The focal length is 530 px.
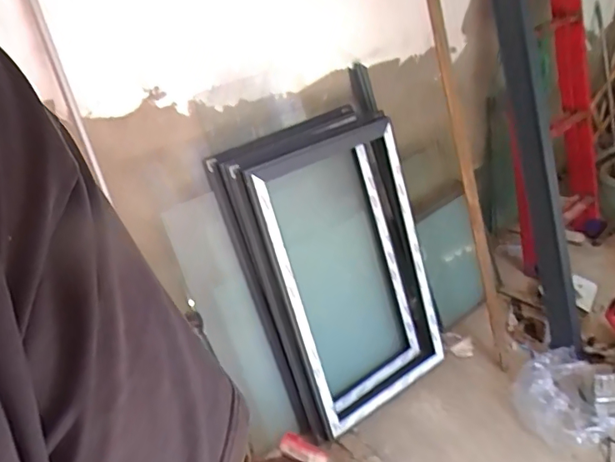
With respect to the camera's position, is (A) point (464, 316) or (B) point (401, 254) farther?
(A) point (464, 316)

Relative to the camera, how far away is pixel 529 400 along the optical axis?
1655 millimetres

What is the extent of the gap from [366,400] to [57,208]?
1.619m

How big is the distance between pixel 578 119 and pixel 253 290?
151.3cm

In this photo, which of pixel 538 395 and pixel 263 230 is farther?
pixel 538 395

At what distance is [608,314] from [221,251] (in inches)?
49.50

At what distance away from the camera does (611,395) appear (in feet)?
5.145

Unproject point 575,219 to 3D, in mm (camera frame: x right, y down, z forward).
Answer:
(1196, -50, 2350)

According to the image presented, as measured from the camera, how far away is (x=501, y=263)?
229.4cm

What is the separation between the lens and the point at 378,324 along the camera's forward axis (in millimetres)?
1819

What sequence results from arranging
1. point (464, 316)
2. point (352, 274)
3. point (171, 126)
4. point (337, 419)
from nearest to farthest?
point (171, 126) → point (337, 419) → point (352, 274) → point (464, 316)

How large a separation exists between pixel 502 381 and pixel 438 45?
1.148 metres

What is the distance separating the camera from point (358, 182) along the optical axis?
5.416 feet

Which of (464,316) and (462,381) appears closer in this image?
(462,381)

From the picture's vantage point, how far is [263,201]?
1452 mm

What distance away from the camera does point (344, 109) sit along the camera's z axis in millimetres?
1680

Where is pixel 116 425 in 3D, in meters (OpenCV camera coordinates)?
(-0.083, 0.084, 0.228)

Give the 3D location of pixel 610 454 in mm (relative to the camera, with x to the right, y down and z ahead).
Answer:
(872, 642, 1515)

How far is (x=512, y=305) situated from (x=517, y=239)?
1.299 feet

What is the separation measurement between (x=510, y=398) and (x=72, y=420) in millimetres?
1739

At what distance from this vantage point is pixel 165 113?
56.71 inches

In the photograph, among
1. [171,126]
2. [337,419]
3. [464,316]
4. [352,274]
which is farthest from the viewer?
[464,316]

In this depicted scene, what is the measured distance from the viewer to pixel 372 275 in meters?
1.794
